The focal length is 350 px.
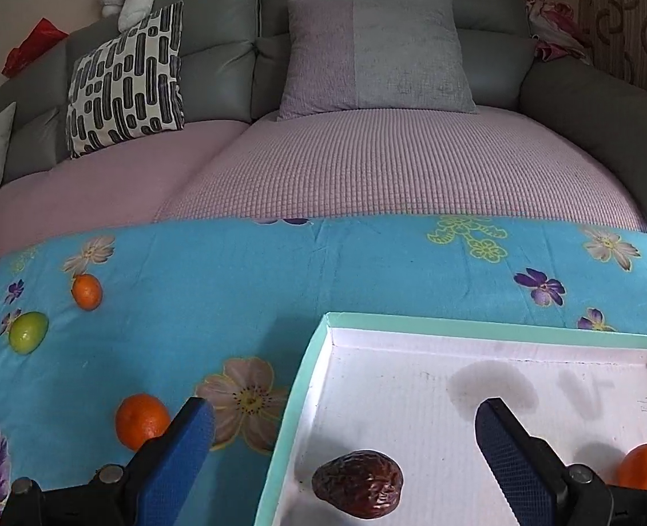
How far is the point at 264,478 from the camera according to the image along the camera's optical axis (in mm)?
169

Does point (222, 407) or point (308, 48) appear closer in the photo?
point (222, 407)

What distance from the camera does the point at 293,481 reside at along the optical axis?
0.537 feet

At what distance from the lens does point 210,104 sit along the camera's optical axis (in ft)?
2.83

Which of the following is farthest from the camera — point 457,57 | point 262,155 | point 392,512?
point 457,57

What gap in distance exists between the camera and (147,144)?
0.72m

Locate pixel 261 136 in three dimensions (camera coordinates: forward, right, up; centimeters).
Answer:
(62.4, -11.8, 23.9)

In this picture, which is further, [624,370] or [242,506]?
[624,370]

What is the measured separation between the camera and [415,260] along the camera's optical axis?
29.9 centimetres

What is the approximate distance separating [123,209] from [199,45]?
0.65m

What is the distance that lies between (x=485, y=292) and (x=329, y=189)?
23.8 centimetres

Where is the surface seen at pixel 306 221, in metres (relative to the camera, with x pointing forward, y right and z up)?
(0.373, -0.018, 0.044)

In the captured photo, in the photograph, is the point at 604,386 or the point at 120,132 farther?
the point at 120,132

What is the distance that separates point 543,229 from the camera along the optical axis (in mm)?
321

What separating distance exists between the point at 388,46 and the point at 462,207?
17.97 inches

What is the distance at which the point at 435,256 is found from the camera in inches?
11.84

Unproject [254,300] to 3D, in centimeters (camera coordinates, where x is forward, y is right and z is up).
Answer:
(28.4, -5.7, -3.0)

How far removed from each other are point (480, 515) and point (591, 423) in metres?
0.10

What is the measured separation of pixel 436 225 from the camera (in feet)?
1.11

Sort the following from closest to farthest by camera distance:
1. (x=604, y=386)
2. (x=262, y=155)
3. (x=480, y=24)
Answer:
1. (x=604, y=386)
2. (x=262, y=155)
3. (x=480, y=24)

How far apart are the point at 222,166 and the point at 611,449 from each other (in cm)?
59.0

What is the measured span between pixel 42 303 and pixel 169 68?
717 millimetres

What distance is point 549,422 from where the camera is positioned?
0.17 meters
